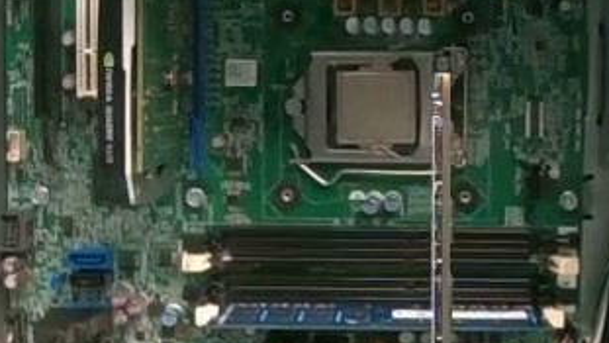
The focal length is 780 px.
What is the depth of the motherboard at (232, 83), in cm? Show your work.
Actual size ≈ 24.2 cm
Endpoints: (8, 79), (583, 90)
Size in pixels = √((583 - 8)² + (90 - 79)²) = 575 px
Depth = focal length × actual size / size in pixels = 780 × 24.2 / 575 = 32.8 cm
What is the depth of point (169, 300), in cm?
33.1
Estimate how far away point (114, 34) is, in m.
0.26
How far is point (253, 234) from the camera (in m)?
0.33
